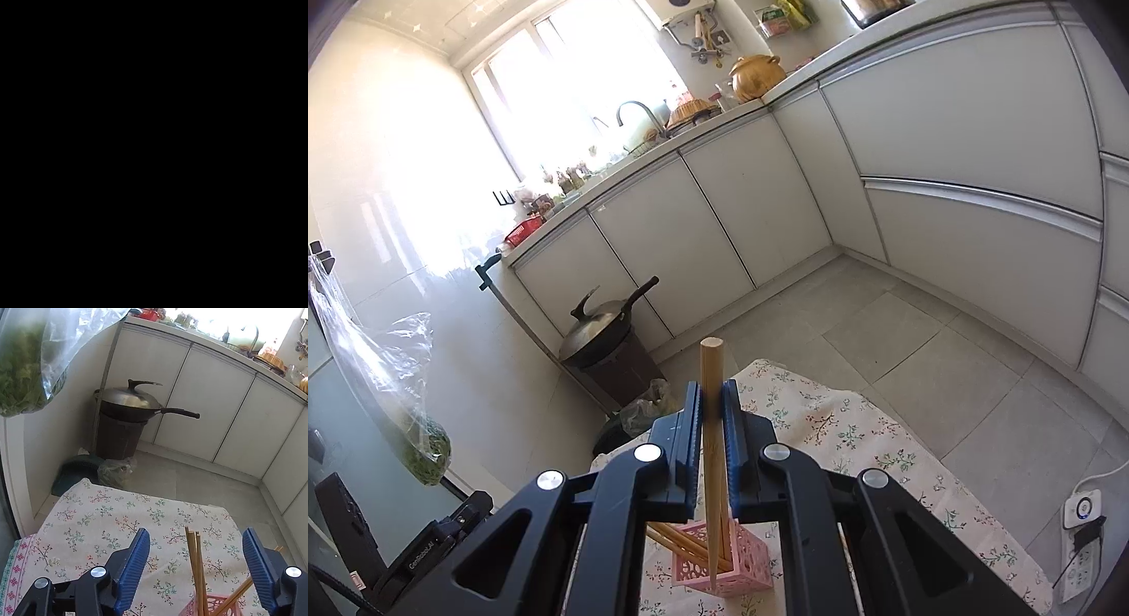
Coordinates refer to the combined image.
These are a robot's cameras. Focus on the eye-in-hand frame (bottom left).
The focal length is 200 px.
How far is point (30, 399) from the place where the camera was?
16.2 centimetres

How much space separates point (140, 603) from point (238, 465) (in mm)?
1179

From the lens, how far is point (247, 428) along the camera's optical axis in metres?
1.144

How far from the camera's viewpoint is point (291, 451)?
1063 mm

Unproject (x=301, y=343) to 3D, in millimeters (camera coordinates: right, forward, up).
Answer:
(1156, 1179, 1072)

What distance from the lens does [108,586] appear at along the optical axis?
67 millimetres

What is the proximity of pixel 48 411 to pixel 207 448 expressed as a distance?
94.8 cm

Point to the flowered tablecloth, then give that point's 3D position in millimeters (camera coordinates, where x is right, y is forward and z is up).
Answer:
(92, 528), at (-142, 422, -140)

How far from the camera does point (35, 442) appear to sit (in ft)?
1.912

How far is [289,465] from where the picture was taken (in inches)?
41.02

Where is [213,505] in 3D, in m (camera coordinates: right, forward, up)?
(0.321, 1.066, -0.235)

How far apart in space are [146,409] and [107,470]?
0.302 m

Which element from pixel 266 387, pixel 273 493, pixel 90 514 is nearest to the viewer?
pixel 90 514

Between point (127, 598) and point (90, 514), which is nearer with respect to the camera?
point (127, 598)

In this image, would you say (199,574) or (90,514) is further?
(90,514)

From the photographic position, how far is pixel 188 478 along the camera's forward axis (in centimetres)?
121.7

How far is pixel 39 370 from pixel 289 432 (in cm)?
137.4

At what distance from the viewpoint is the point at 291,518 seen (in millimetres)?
897
